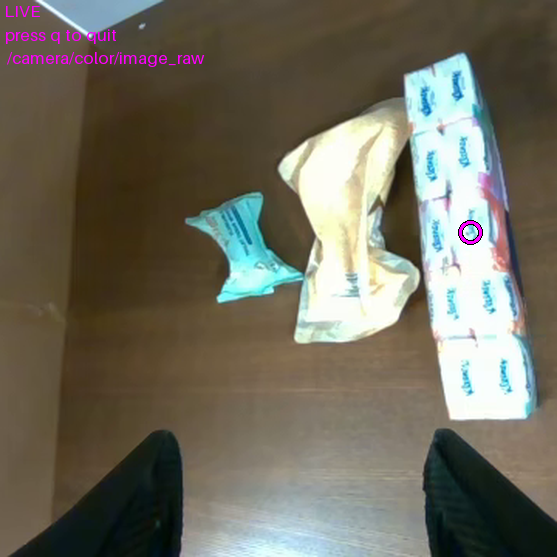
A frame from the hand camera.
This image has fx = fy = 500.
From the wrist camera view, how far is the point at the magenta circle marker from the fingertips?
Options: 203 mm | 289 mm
289 mm
